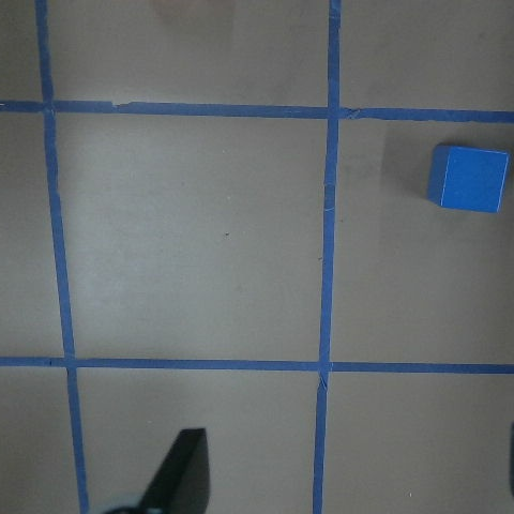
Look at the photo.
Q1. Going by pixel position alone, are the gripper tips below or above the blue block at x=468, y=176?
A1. Below

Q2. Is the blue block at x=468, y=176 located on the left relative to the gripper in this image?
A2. No

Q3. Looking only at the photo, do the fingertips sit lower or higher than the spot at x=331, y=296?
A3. Lower

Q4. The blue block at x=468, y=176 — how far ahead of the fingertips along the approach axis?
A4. 25.4 cm

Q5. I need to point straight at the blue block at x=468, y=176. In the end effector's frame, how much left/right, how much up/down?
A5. 10.7 cm right / 9.6 cm up

